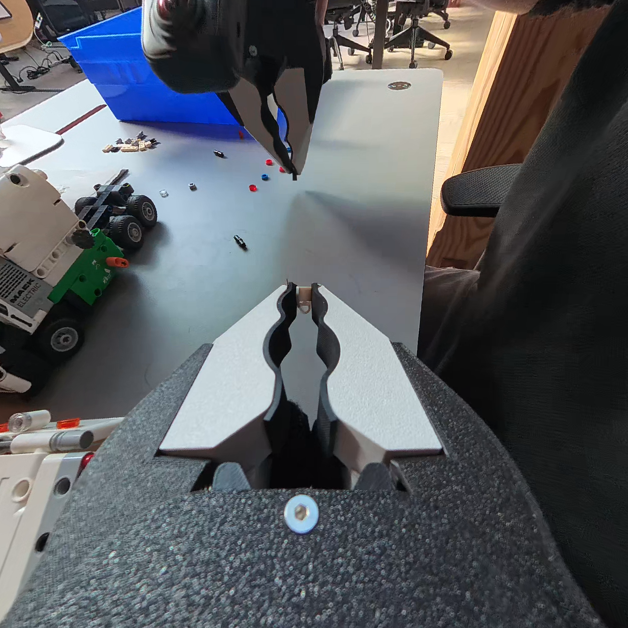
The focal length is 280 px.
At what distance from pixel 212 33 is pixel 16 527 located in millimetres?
205

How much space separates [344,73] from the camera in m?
0.506

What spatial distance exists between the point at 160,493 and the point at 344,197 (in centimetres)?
29.3

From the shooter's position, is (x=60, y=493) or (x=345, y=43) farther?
(x=345, y=43)

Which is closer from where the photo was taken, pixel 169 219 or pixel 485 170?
pixel 169 219

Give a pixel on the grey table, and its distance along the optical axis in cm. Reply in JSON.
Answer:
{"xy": [352, 220], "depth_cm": 27.1}

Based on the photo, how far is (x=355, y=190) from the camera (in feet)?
0.979

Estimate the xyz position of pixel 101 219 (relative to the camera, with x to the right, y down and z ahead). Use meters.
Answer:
(-0.196, -0.086, 0.253)

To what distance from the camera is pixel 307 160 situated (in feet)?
1.122

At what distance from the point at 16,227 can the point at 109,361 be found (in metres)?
0.098

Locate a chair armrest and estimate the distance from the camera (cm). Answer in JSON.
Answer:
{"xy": [478, 195], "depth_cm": 34.8}

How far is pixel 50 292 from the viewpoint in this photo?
0.185 m

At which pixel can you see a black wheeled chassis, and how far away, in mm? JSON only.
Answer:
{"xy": [124, 213], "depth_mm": 275}

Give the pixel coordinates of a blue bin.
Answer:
(146, 79)

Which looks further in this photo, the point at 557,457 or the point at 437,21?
the point at 437,21

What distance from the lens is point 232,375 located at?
8.2cm

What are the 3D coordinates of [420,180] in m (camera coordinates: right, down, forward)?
(0.111, -0.140, 0.300)

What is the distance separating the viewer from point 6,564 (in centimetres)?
8.7

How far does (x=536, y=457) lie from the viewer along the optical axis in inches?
6.42

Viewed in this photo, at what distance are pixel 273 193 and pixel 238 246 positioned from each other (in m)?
0.086

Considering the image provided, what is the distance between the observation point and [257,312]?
11.1 centimetres
